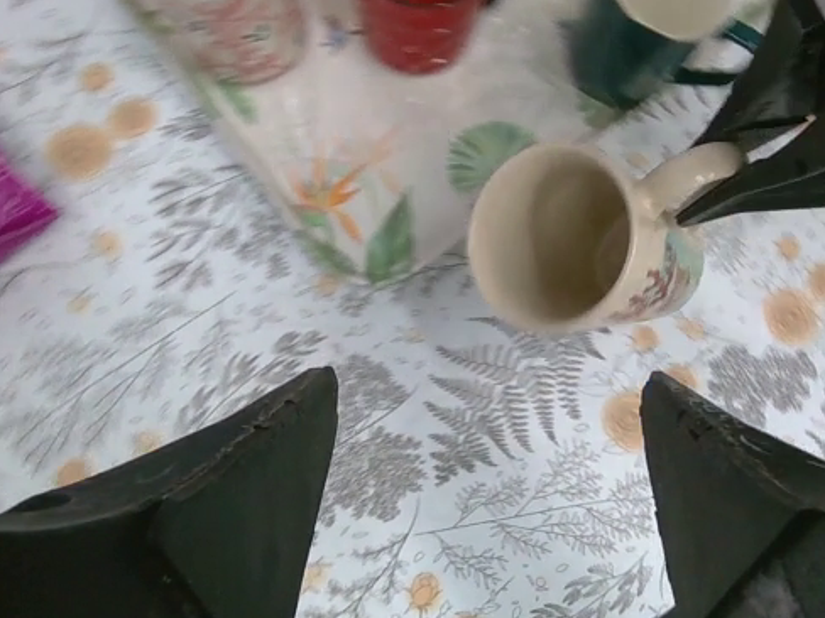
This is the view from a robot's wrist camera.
If the mug at [579, 247] were removed, would the number of items to the right of the gripper, from the camera's view, go down? Format: JSON
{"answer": "yes"}
Would the horizontal pixel coordinate of the centre be smaller than that of the handle at [677, 181]? Format: JSON
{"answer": "yes"}
